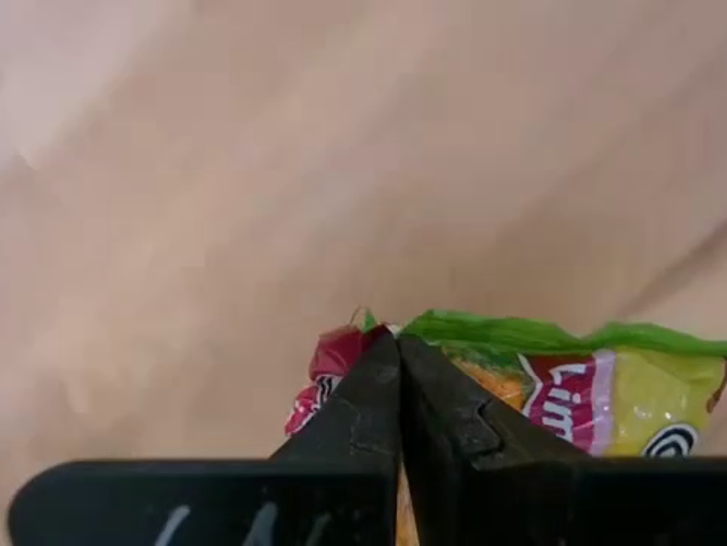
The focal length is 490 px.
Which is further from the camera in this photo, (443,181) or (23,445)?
(23,445)

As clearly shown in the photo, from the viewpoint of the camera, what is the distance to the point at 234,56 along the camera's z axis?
6.92 inches

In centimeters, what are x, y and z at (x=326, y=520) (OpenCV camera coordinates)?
(-0.3, 1.8, 3.6)

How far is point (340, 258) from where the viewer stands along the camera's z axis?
0.178m

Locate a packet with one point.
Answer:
[577,385]

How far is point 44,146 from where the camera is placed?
184mm

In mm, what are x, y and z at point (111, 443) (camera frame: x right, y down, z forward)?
(-100, 68, 191)

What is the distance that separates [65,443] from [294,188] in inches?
5.43

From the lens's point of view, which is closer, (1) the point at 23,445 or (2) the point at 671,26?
(2) the point at 671,26

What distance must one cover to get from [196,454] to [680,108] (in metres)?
0.214

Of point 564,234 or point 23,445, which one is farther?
point 23,445

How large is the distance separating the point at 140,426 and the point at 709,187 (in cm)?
22.5

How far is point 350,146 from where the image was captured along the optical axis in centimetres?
17.5

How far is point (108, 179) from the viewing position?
18.3 centimetres

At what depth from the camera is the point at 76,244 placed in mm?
186

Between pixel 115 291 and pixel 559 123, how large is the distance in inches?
6.83

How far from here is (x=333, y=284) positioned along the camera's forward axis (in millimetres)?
179

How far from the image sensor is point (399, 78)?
172 mm
